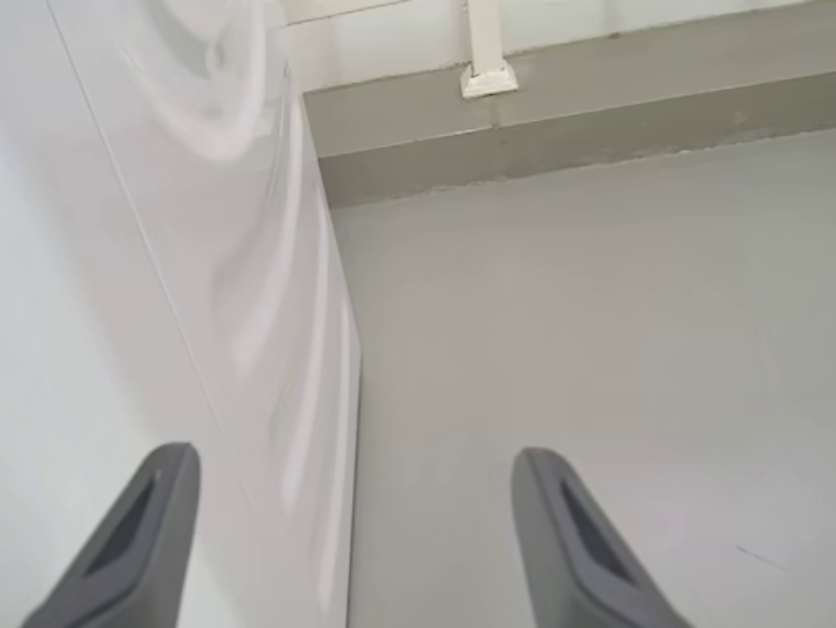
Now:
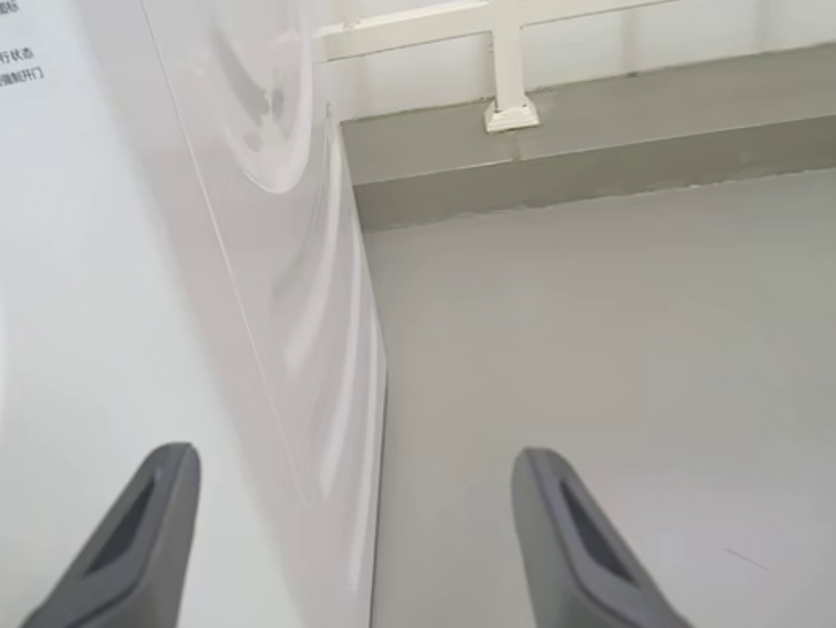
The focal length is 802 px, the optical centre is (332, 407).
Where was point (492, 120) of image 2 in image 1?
[468, 85]
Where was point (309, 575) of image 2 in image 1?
[268, 605]
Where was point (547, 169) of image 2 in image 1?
[528, 136]
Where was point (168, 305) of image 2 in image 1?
[63, 300]
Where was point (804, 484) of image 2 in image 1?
[815, 473]
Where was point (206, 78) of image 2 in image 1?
[114, 16]
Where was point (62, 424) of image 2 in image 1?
out of view
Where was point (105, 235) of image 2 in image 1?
out of view
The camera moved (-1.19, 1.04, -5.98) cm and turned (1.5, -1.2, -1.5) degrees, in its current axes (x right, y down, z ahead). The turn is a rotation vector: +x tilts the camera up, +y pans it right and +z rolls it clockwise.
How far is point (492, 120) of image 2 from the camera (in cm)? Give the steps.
Same point in image 1: (468, 85)
Lens distortion: small
Corrected for the turn = (468, 85) rotated by (-1.5, 1.2, 1.5) degrees = (492, 112)
Parallax in y = 112 - 120 = -8 px, too small to triangulate
Depth by eye ~ 110.3 cm
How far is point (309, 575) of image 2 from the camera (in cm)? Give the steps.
Same point in image 1: (268, 605)
Lens distortion: small
Corrected for the turn = (268, 605) rotated by (-1.5, 1.2, 1.5) degrees = (279, 626)
Parallax in y = 626 - 575 = 51 px
Pixels from centre = 626 - 407 = 219 px
Depth = (focal length * move down - pixels from centre * move ahead) / parallax = (802 * 1.04 - 219 * (-5.98)) / 51 = (834.08 - (-1309.62)) / 51 = 2143.7 / 51 = 42.0 cm
